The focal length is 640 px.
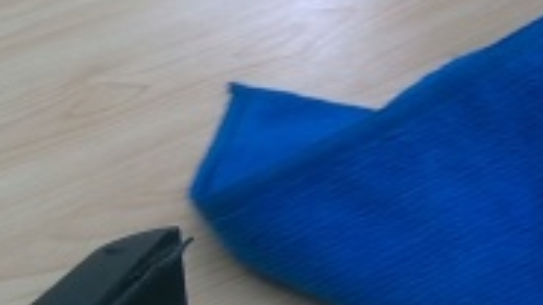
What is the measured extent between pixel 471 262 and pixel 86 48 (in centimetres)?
18.7

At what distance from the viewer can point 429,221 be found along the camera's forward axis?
0.17m

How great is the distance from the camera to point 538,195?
16.4cm

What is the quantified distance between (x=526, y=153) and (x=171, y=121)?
135 mm

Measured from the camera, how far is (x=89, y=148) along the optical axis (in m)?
0.24

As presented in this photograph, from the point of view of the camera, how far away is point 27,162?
0.785 ft

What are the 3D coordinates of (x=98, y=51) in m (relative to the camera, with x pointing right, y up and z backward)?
(-0.069, 0.040, -0.281)

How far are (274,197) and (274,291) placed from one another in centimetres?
3.2

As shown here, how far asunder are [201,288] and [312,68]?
111mm

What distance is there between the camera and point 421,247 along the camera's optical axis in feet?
0.56

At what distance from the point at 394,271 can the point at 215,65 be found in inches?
5.23

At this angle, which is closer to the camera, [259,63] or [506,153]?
[506,153]

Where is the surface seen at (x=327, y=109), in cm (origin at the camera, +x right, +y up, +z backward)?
(2.2, 1.6, -24.5)

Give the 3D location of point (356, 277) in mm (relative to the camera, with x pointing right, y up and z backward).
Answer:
(24, -35, -175)

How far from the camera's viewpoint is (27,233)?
21.8cm

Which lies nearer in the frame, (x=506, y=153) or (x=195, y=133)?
(x=506, y=153)

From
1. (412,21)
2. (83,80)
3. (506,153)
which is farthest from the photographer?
(412,21)

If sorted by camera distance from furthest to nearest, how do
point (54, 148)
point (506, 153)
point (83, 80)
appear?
1. point (83, 80)
2. point (54, 148)
3. point (506, 153)

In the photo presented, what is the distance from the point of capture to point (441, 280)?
167 millimetres

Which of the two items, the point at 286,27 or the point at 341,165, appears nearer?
the point at 341,165

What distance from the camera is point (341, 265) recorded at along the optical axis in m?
0.18

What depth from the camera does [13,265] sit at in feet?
0.69
